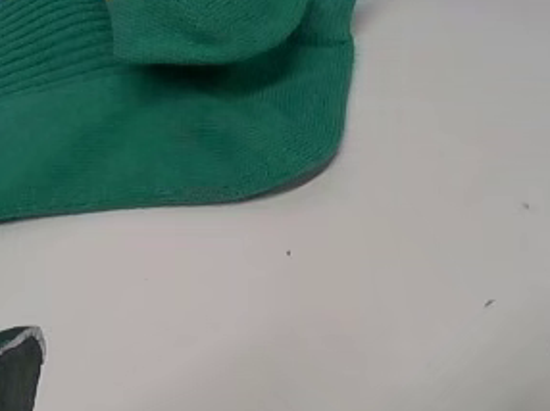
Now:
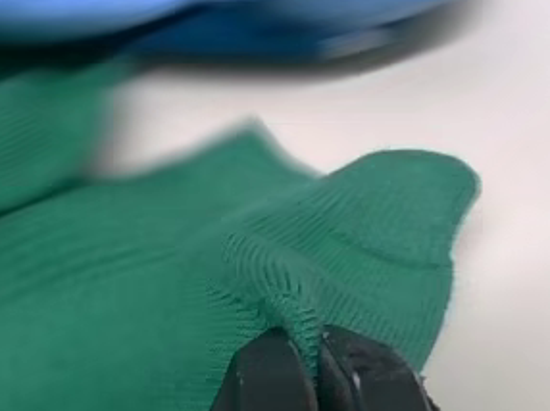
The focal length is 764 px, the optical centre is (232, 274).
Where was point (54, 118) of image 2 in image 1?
out of view
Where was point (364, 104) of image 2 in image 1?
out of view
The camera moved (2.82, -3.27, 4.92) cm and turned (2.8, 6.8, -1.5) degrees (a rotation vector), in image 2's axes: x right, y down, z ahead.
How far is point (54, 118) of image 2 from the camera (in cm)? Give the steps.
In image 1: out of view, so can't triangulate
Depth by eye ≈ 16.6 cm
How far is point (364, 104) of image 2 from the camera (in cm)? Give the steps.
In image 1: out of view, so can't triangulate
Depth by eye ≈ 20.3 cm
